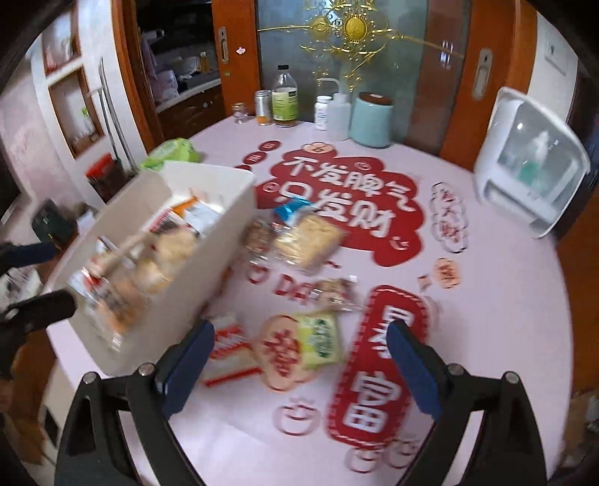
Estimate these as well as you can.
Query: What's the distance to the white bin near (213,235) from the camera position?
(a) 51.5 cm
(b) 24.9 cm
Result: b
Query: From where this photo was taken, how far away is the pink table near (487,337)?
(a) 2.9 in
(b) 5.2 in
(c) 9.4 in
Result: c
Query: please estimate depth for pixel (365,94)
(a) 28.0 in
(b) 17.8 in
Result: b
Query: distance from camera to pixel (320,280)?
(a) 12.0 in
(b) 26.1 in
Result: a
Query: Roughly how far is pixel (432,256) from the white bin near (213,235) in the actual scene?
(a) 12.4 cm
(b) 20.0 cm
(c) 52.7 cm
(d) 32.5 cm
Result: d
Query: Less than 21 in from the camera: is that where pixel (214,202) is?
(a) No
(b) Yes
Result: b
